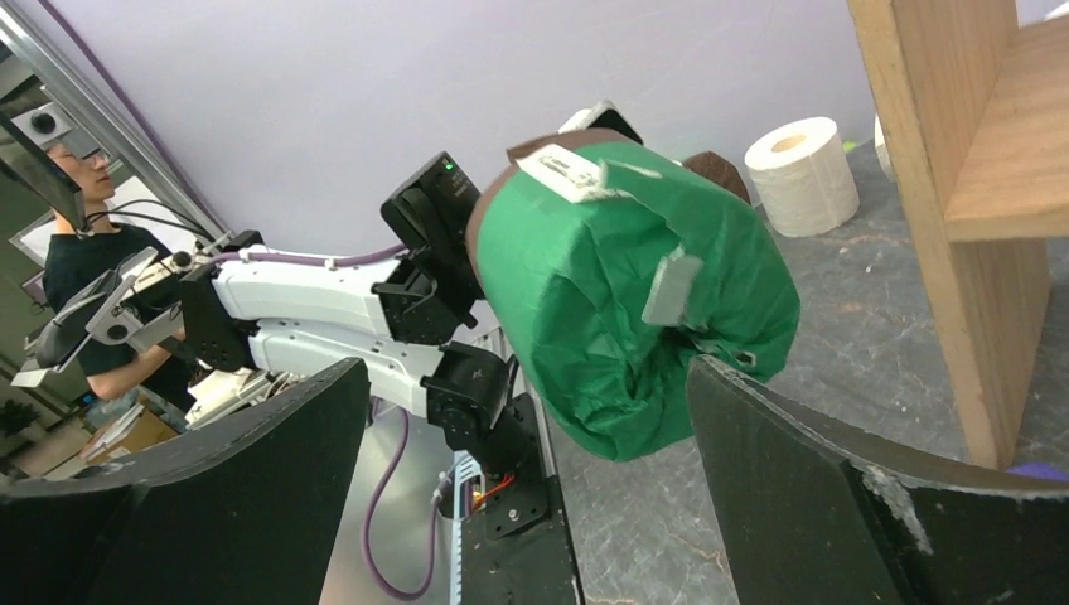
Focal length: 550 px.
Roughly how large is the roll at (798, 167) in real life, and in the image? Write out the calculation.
Physical span ≈ 13.8 cm
Edges: (784, 125), (820, 233)
Apparent span = √((820 - 784)² + (233 - 125)²) = 114 px
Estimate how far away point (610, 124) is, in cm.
37.5
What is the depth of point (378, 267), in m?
0.481
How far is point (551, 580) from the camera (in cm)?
46.4
